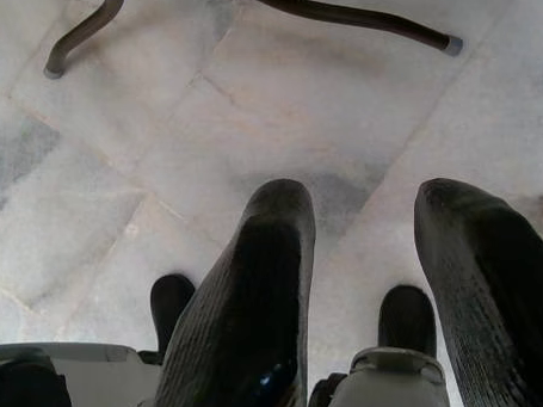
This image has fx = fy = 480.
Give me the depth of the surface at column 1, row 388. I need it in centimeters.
34.9 centimeters or so.
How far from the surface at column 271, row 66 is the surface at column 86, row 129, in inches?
About 12.1 inches.
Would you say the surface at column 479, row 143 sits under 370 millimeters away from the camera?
No.
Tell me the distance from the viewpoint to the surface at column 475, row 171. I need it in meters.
0.623 meters.
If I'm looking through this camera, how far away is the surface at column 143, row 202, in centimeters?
Roughly 73.1 centimeters from the viewpoint.
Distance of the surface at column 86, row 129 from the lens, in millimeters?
It's about 770 millimeters away.
